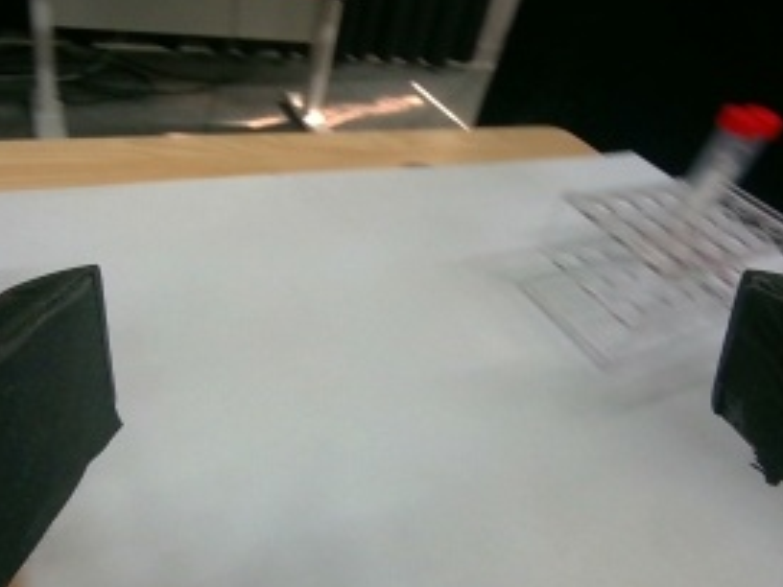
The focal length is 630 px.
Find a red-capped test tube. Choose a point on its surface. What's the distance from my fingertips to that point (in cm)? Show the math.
Where the fingertips would meet: pixel (407, 310), depth ≈ 11.4 cm
Red-capped test tube: pixel (749, 125), depth ≈ 37.0 cm
Ahead = object depth - fingertip depth = 37.0 - 11.4 = 25.6 cm
Right of the fingertips ≈ 22.6 cm
Down from the fingertips ≈ -9.3 cm
Straight-line distance = √(ahead² + right² + down²) = √(25.6² + 22.6² + (-9.3)²) = 35.4 cm
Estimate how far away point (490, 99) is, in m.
1.606
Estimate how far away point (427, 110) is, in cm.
225.1
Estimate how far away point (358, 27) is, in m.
2.356
